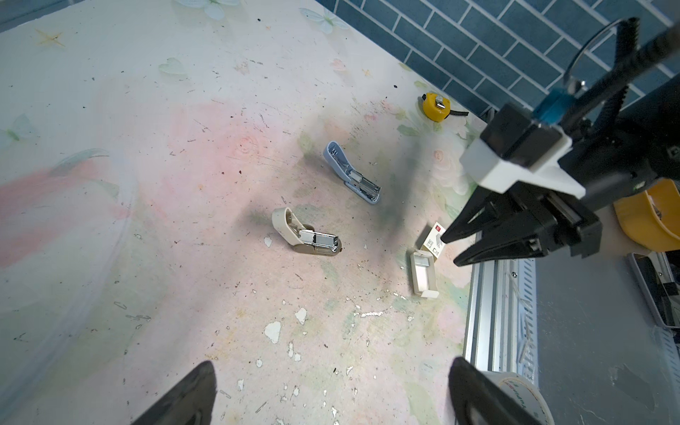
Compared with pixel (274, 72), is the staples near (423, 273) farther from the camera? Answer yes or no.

No.

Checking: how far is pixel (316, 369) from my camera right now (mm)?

265 millimetres.

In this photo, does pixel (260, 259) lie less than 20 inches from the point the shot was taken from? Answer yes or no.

Yes.

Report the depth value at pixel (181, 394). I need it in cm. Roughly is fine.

7 centimetres.

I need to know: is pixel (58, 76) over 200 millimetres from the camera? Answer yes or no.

Yes.

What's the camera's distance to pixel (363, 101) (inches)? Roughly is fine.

18 inches.

